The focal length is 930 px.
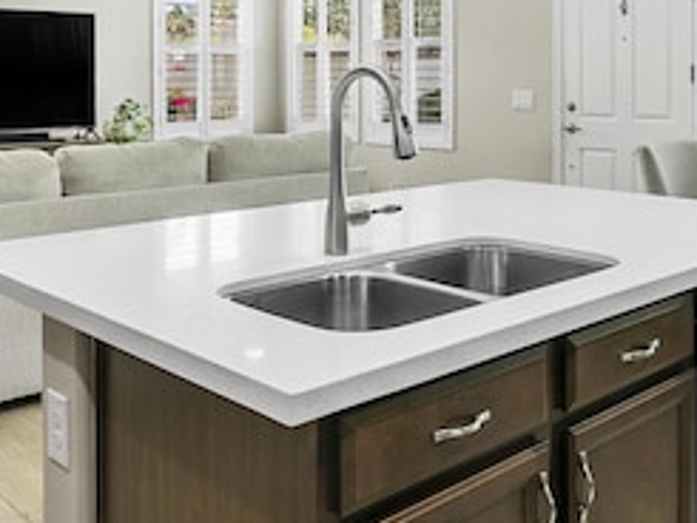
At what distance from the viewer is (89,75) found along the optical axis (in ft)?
22.4

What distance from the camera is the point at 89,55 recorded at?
22.4ft

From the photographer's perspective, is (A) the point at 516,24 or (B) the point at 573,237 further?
(A) the point at 516,24

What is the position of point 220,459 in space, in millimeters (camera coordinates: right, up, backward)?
(-174, -271, -1358)

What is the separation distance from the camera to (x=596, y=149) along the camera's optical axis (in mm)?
5862

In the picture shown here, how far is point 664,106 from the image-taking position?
5435mm

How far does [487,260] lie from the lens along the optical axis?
207 centimetres

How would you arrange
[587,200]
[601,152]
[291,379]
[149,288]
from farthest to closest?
[601,152], [587,200], [149,288], [291,379]

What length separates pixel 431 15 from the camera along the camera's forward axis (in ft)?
22.4

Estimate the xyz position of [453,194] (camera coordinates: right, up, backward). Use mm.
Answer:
(322, 206, -2795)

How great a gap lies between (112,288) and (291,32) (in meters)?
6.74

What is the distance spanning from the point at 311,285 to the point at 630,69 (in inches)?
172

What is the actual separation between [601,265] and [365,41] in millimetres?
5797

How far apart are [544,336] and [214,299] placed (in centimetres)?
53

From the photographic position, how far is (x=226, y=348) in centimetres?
128

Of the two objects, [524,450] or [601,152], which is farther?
[601,152]

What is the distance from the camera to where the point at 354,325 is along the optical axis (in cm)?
187

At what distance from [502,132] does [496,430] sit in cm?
522

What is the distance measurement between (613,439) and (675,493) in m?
0.30

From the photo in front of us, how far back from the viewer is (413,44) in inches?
276

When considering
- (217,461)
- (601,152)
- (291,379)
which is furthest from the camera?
(601,152)

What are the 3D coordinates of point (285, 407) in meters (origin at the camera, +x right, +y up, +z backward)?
(-0.07, -0.17, -1.12)

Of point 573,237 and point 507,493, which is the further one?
point 573,237
